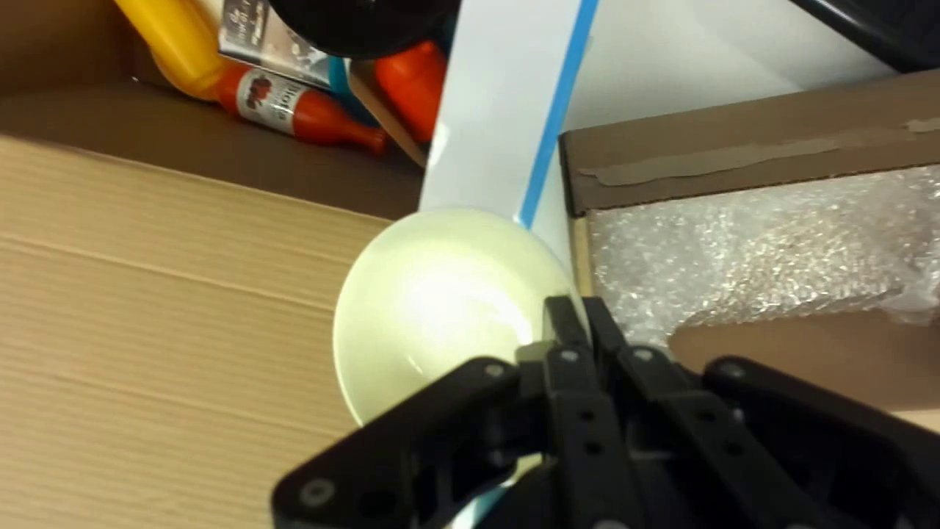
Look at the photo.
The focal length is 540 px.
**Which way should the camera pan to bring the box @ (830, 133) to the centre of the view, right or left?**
right

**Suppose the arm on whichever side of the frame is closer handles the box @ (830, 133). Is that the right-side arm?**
yes

